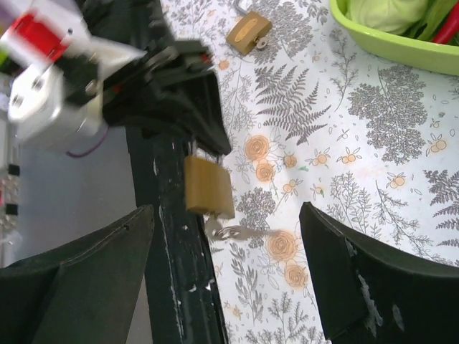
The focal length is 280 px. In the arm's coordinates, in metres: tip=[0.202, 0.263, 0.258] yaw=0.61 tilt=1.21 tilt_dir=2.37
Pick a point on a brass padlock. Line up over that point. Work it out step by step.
Brass padlock: at (254, 26)
Spot straight below the gripper: (313, 240)
Offset right in the image ~ -0.063 m
Offset up in the image ~ 0.343 m
Image right, in the arm's axes = (cos(yaw), sin(yaw)) = (cos(0.61), sin(0.61)) = (0.820, 0.573)
Image up, in the arm's axes = (-sin(yaw), cos(yaw)) = (-0.573, 0.820)
Move = offset right * image right + offset up * image up = -0.063 * (0.820, 0.573) + 0.343 * (-0.573, 0.820) = (-0.248, 0.245) m
New position = tip + move = (0.202, 0.263) + (-0.248, 0.245) = (-0.046, 0.508) m
Distance to move = sqrt((-0.248)**2 + 0.245**2) = 0.349 m
Lined up already (within 0.02 m)? 0.349 >= 0.02, so no
